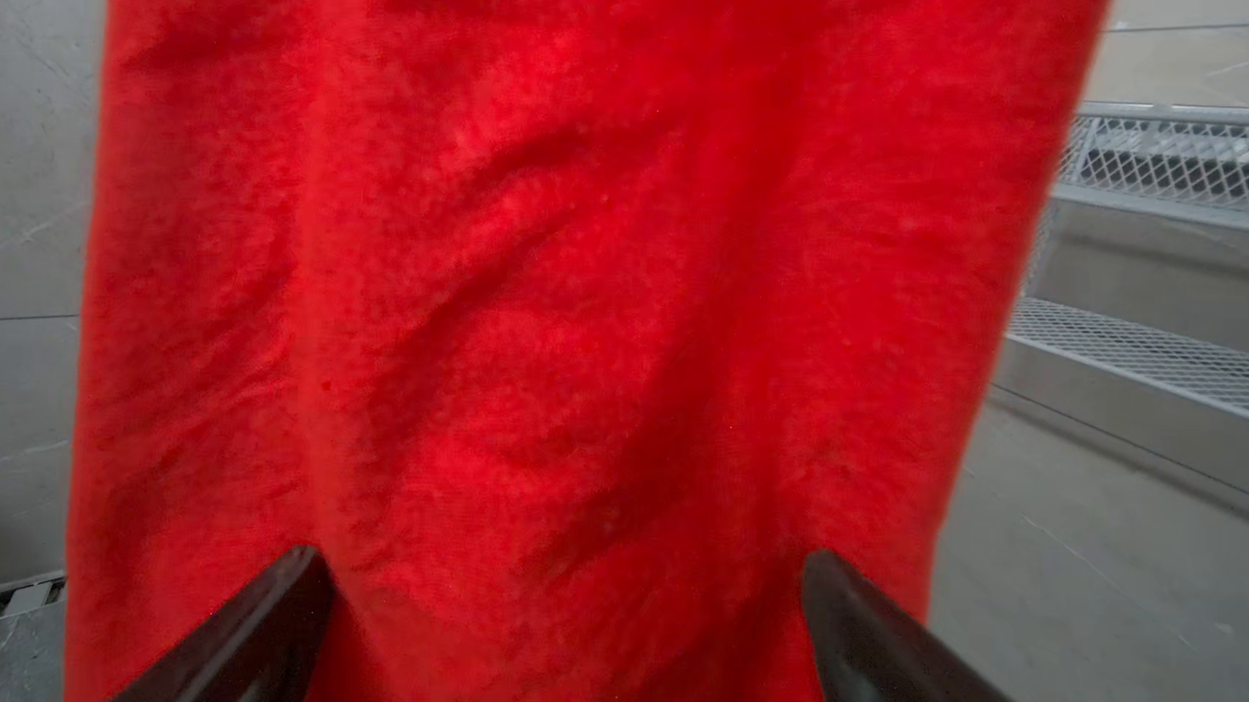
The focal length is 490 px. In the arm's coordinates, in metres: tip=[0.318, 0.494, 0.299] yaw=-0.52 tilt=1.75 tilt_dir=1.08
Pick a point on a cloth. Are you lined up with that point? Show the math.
Cloth: pixel (576, 193)
Spot straight below the gripper: (557, 567)
Error right in the image ≈ -0.008 m, ignoring height (the point only appears right of the landing spot because of the viewpoint)
Error up in the image ≈ -0.004 m
Image right, in the arm's axes = (cos(yaw), sin(yaw)) = (cos(-0.52), sin(-0.52)) = (0.868, -0.497)
Image up, in the arm's axes = (-sin(yaw), cos(yaw)) = (0.497, 0.868)
Move = error right × image right + error up × image up = -0.008 × (0.868, -0.497) + (-0.004) × (0.497, 0.868) = (-0.009, 0.001) m
Target = tip + move = (0.318, 0.494) + (-0.009, 0.001) = (0.309, 0.495) m
Distance to move = √((-0.009)² + 0.001²) = 0.009 m
Lined up (within 0.02 m)? 0.009 < 0.02, so yes
